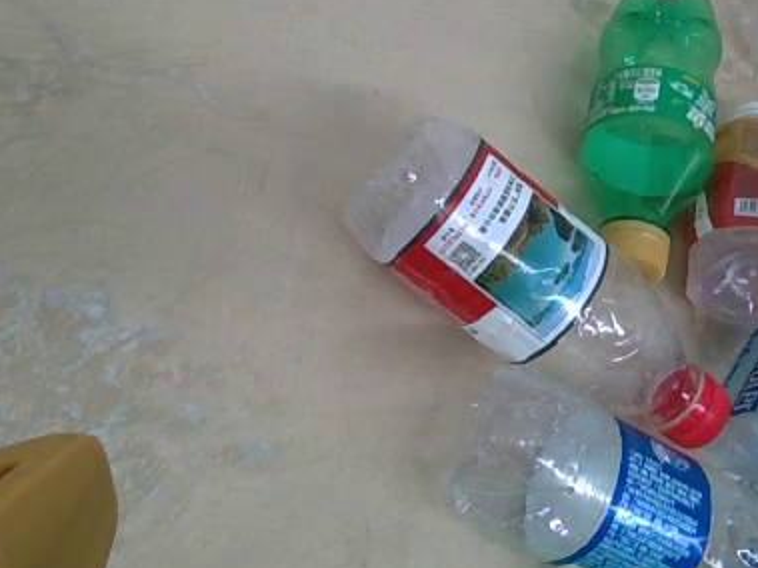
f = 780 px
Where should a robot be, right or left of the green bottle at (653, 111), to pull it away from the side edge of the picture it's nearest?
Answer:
Left
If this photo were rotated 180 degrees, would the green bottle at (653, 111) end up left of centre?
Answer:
Yes
